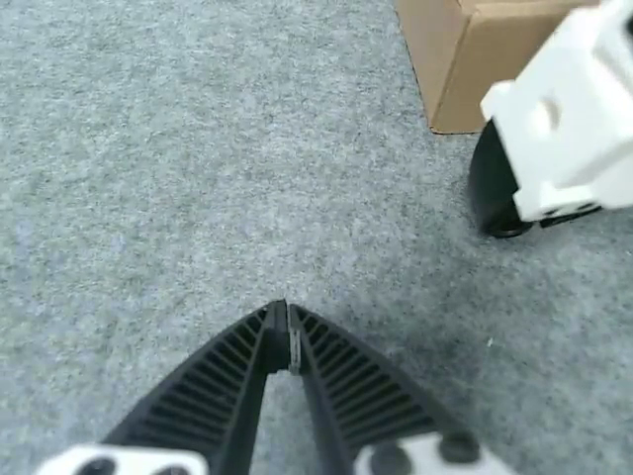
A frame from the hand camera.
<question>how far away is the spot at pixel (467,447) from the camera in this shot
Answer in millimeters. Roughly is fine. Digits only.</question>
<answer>75</answer>
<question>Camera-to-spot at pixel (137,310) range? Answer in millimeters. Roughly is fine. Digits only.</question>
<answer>183</answer>
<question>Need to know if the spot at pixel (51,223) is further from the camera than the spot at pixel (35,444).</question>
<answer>yes</answer>
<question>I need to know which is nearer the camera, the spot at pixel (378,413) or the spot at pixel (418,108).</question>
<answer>spot at pixel (378,413)</answer>
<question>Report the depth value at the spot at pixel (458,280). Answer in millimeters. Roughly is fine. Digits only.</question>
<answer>191</answer>
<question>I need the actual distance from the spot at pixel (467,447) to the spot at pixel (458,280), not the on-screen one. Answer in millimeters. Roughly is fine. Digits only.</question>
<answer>123</answer>
